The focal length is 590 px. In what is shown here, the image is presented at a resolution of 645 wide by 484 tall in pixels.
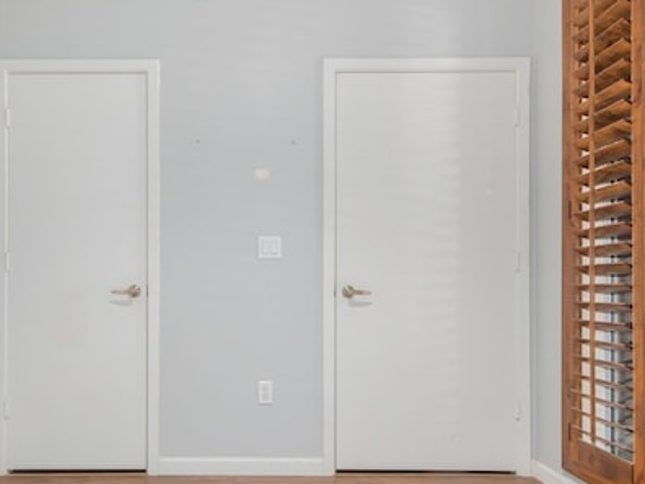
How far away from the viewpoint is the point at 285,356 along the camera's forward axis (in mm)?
2923

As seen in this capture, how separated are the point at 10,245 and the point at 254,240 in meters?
1.23

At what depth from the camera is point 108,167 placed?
113 inches

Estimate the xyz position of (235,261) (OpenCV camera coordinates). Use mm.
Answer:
(-440, 99, 2920)

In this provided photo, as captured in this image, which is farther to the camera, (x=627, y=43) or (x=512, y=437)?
(x=512, y=437)

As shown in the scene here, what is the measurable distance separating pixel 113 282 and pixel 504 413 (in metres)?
2.05

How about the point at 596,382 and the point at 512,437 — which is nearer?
the point at 596,382

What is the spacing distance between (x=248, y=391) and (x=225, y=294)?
0.50 m

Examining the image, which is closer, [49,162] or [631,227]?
[631,227]

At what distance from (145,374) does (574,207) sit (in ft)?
6.90

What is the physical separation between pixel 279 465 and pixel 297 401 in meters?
0.32

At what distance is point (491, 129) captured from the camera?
307cm

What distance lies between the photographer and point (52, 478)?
2694 millimetres

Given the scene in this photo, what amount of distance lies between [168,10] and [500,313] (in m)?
2.24

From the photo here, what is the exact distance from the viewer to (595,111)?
249 cm

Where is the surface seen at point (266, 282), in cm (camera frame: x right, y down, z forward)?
(-29, 21, 294)

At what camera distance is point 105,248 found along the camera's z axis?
2.85 meters

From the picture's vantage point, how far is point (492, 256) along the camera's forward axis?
3042 mm

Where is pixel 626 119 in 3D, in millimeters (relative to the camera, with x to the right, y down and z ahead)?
(1118, -449, 2375)

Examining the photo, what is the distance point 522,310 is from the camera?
3033 mm

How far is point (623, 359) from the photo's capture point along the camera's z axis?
2.40 m
